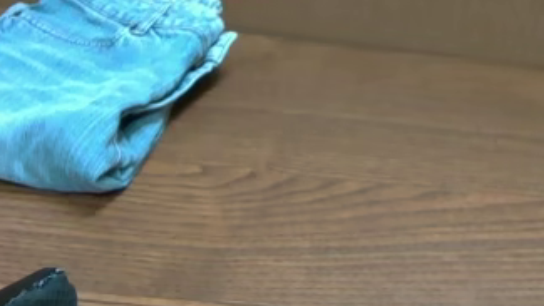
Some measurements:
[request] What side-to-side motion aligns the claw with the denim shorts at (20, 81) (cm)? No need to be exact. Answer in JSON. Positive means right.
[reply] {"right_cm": -25}
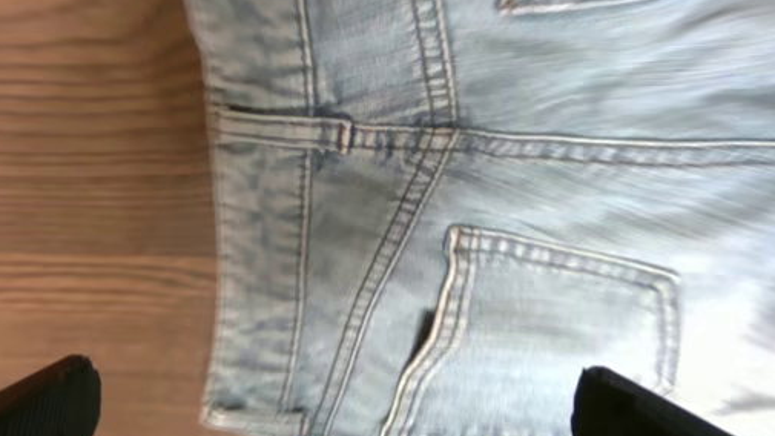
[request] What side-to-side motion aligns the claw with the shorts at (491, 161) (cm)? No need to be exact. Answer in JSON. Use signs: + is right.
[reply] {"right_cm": 6}
